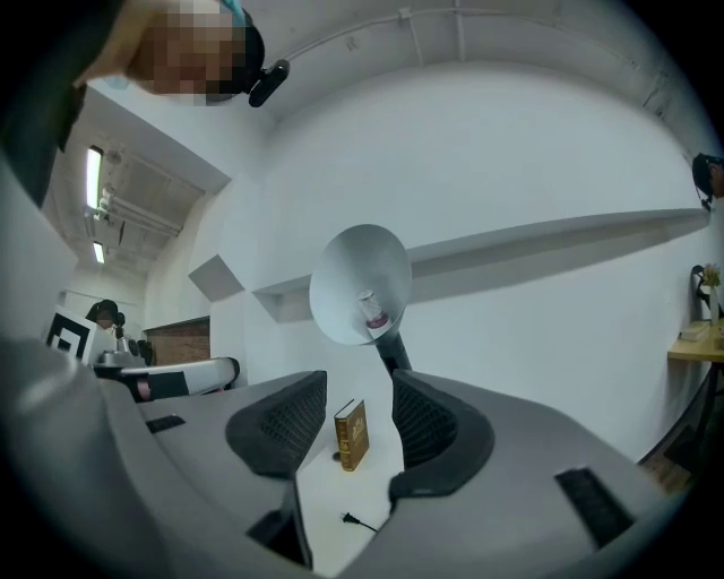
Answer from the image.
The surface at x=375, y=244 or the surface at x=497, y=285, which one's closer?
surface at x=375, y=244
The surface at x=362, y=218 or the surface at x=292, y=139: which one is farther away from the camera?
surface at x=292, y=139
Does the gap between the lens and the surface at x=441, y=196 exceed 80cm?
no
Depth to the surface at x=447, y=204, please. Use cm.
49.4
